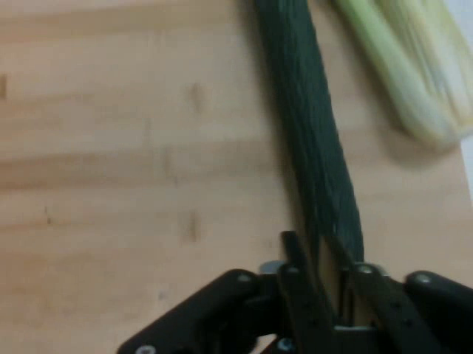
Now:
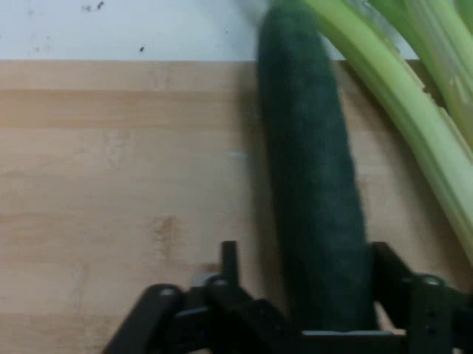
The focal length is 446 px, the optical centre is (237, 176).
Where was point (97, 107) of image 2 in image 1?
[133, 22]
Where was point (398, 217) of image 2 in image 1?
[336, 70]
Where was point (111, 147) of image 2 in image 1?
[147, 48]
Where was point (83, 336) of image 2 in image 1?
[150, 159]
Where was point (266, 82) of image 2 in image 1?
out of view
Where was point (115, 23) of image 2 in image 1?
out of view
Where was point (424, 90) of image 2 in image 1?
out of view
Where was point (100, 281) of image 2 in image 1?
[155, 128]
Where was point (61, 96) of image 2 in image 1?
[108, 18]
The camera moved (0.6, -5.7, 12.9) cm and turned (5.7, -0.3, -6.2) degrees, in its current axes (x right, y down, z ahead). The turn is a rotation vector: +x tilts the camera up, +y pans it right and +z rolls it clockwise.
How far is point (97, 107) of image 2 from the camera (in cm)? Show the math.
Same point in image 1: (133, 22)
Lens distortion: small
With the camera's turn undone = (133, 22) rotated by (-5.7, 0.3, 6.2) degrees = (153, 60)
Disparity in x = 153 - 97 = 56 px
Pixels from centre = 153 - 237 = -84 px
Depth = (focal length * move right - pixels from centre * move ahead) / disparity = (446 * 0.6 - (-84) * 12.9) / 56 = (267.6 - (-1083.6)) / 56 = 1351.2 / 56 = 24.1 cm
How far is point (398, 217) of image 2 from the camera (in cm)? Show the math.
Same point in image 1: (336, 70)
Lens distortion: small
With the camera's turn undone = (336, 70) rotated by (-5.7, 0.3, 6.2) degrees = (345, 127)
Disparity in y = 127 - 217 = -90 px
Pixels from centre = 127 - 176 = -49 px
Depth = (focal length * move down - pixels from centre * move ahead) / disparity = (446 * (-5.7) - (-49) * 12.9) / (-90) = (-2542.2 - (-632.1)) / (-90) = -1910.1 / (-90) = 21.2 cm
